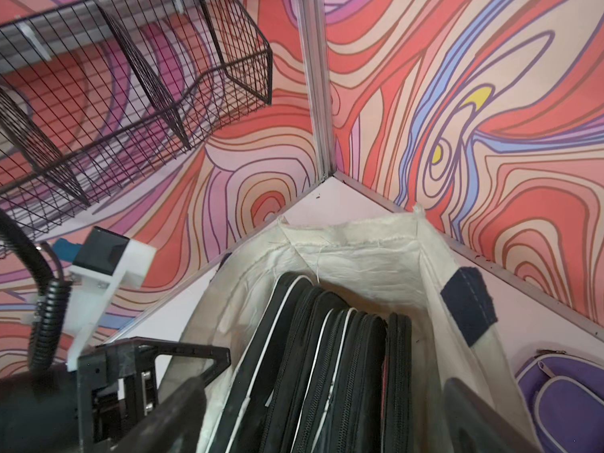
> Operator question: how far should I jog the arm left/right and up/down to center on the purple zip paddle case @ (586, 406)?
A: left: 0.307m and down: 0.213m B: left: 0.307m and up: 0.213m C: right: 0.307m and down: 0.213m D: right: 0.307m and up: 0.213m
C
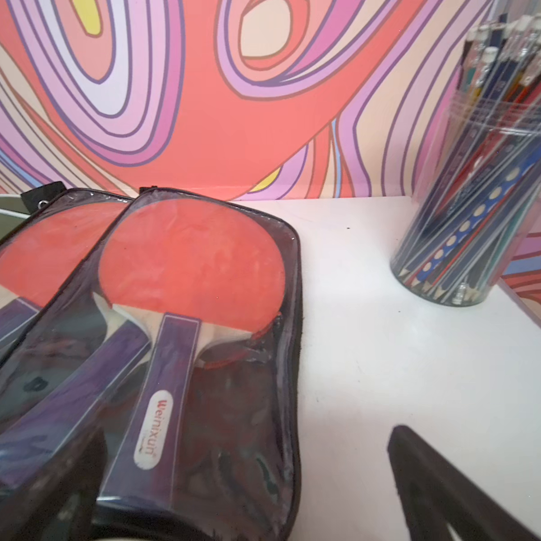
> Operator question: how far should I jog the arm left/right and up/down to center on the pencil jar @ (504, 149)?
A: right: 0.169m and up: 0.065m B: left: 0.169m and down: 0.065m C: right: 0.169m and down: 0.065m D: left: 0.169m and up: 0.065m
A
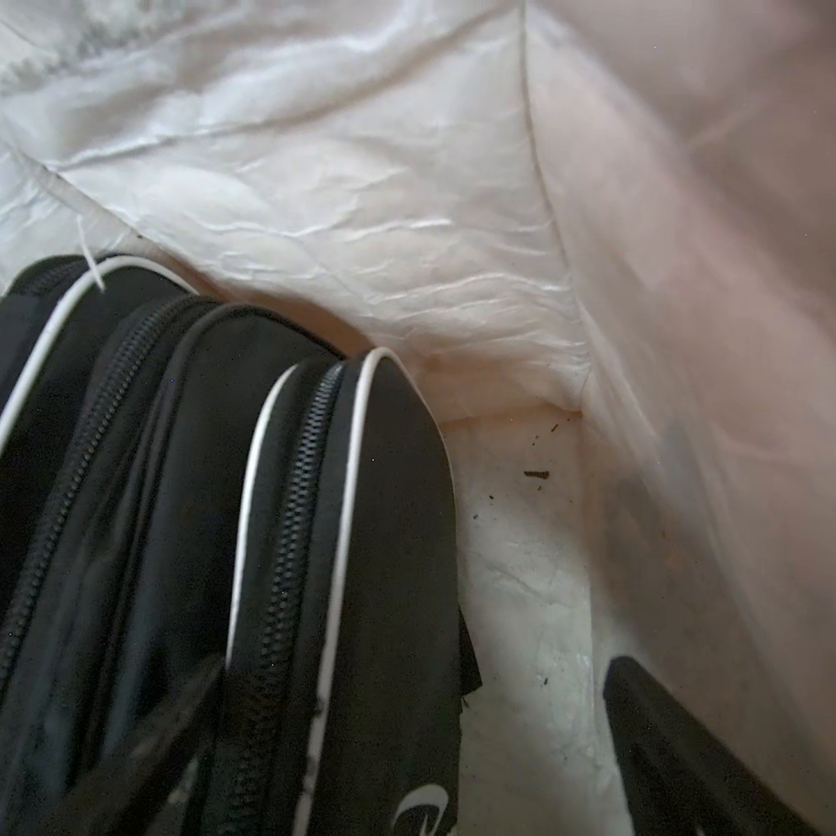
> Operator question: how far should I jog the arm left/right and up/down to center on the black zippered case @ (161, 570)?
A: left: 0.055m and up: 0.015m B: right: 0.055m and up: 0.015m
A
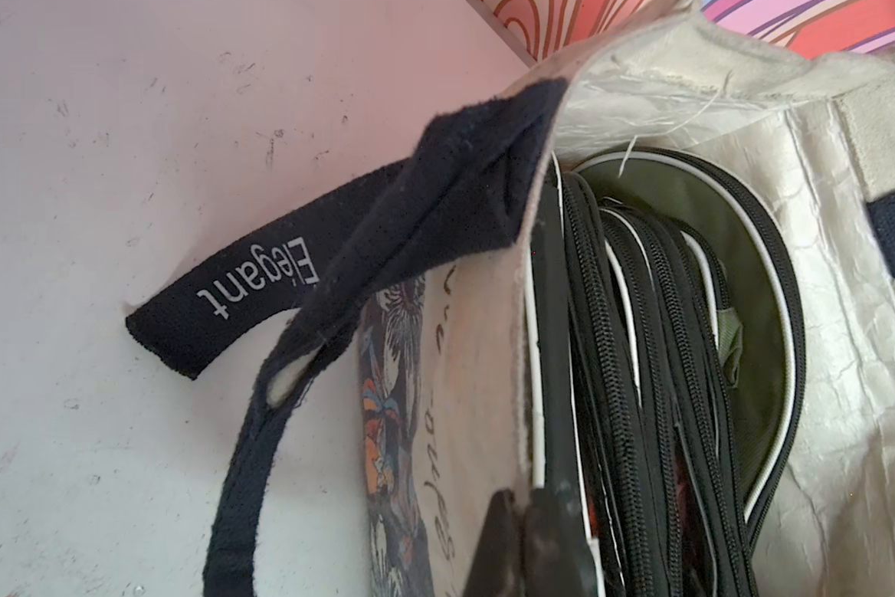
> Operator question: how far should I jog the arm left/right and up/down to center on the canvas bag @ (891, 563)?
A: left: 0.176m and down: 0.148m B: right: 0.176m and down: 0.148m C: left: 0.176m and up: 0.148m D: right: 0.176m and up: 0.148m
B
